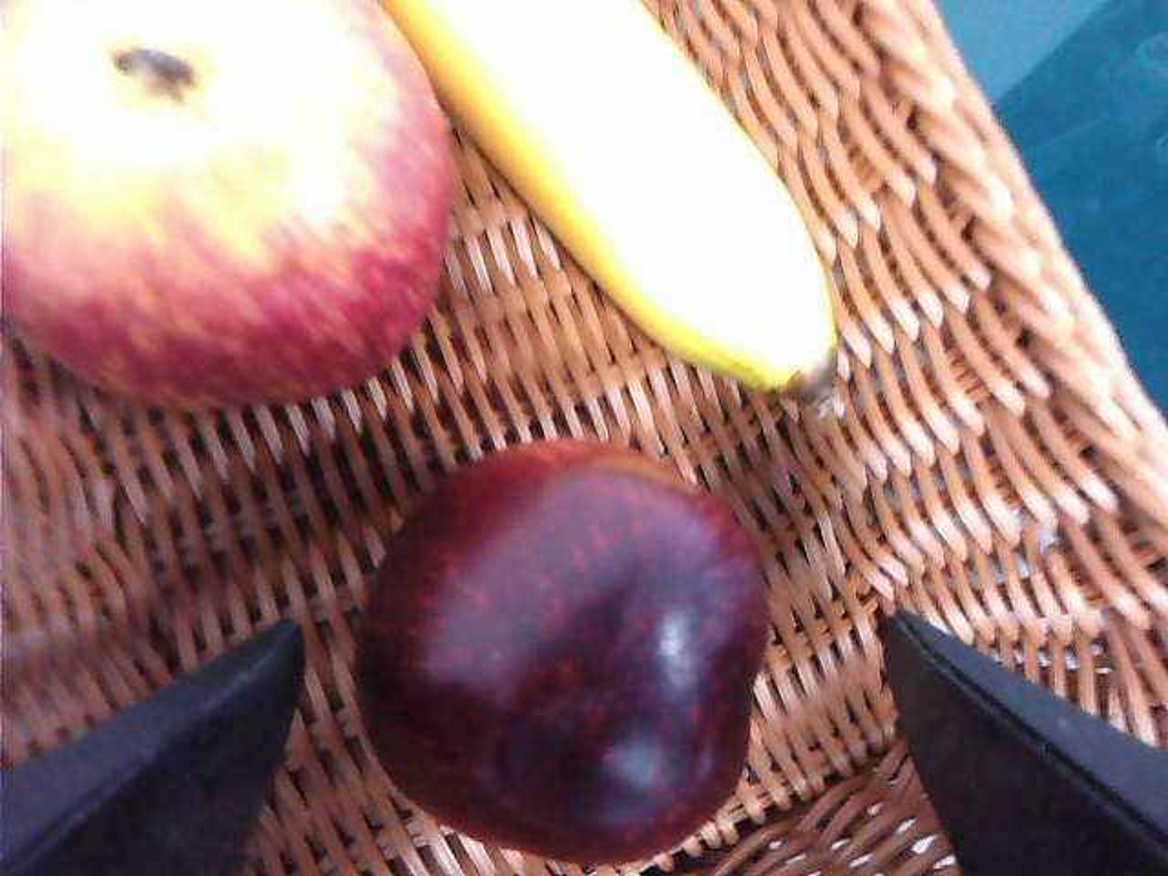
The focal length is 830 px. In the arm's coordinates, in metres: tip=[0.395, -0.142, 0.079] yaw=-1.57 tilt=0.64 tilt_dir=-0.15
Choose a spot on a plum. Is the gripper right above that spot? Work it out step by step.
Plum: pixel (561, 650)
Spot straight below the gripper: (604, 638)
Offset right in the picture ≈ -0.007 m
Offset up in the picture ≈ -0.002 m
Picture right, in the arm's axes = (cos(yaw), sin(yaw)) = (cos(-1.57), sin(-1.57)) = (0.001, -1.000)
Picture up, in the arm's axes = (-sin(yaw), cos(yaw)) = (1.000, 0.001)
Move = offset right × picture right + offset up × picture up = -0.007 × (0.001, -1.000) + (-0.002) × (1.000, 0.001) = (-0.002, 0.007) m
Target = tip + move = (0.395, -0.142) + (-0.002, 0.007) = (0.393, -0.135) m
Length of the move = √((-0.002)² + 0.007²) = 0.007 m
Lined up (within 0.02 m)? 0.007 < 0.02, so yes
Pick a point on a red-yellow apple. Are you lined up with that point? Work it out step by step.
Red-yellow apple: pixel (219, 190)
Spot straight below the gripper: (604, 638)
Offset right in the picture ≈ -0.051 m
Offset up in the picture ≈ 0.053 m
Picture right, in the arm's axes = (cos(yaw), sin(yaw)) = (cos(-1.57), sin(-1.57)) = (0.001, -1.000)
Picture up, in the arm's axes = (-sin(yaw), cos(yaw)) = (1.000, 0.001)
Move = offset right × picture right + offset up × picture up = -0.051 × (0.001, -1.000) + 0.053 × (1.000, 0.001) = (0.053, 0.051) m
Target = tip + move = (0.395, -0.142) + (0.053, 0.051) = (0.448, -0.091) m
Length of the move = √(0.053² + 0.051²) = 0.074 m
Lined up (within 0.02 m)? 0.074 ≥ 0.02, so no
